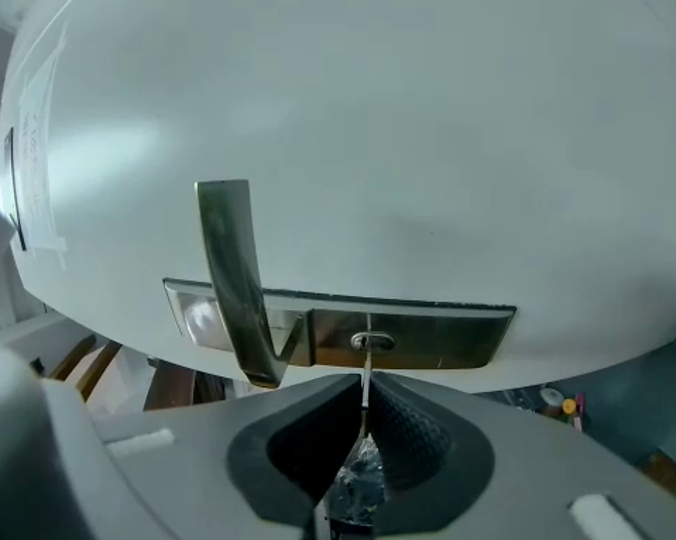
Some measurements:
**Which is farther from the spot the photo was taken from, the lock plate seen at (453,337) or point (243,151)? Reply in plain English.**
Of the lock plate seen at (453,337) and point (243,151), the one farther from the camera is the lock plate seen at (453,337).

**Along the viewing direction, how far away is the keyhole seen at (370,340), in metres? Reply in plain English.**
The distance between the lens and the keyhole seen at (370,340) is 0.170 m.

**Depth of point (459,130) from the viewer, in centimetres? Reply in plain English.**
In this image, the depth of point (459,130) is roughly 10.5 cm.

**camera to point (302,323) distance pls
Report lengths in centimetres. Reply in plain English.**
Point (302,323) sits 16.7 cm from the camera.

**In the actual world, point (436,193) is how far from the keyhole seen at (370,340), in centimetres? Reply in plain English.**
A string stretched from point (436,193) to the keyhole seen at (370,340) would measure 12.3 cm.

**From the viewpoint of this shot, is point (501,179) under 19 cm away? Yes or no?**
Yes

